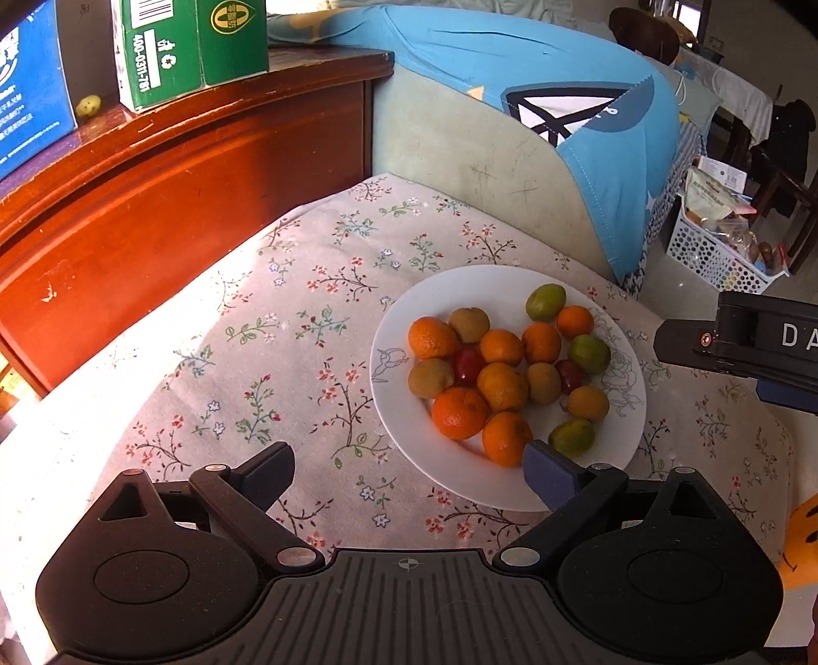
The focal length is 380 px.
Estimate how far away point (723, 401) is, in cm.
25.5
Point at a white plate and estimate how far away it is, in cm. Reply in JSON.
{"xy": [498, 289], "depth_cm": 30.7}
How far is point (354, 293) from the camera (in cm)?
31.3
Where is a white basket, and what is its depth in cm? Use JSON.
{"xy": [697, 250], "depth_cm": 89.0}
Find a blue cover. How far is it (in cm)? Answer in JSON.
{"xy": [558, 79], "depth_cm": 24.3}
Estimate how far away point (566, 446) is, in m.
0.214
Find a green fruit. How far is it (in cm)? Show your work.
Location: (546, 301)
Edge pixels: (534, 290), (557, 313)
Size in the image = sqrt((557 - 534)**2 + (313 - 290)**2) = 33 px
Physical size ~ 2.5 cm
Depth = focal length * physical size / size in the image = 380 * 2.5 / 33 = 28.8 cm
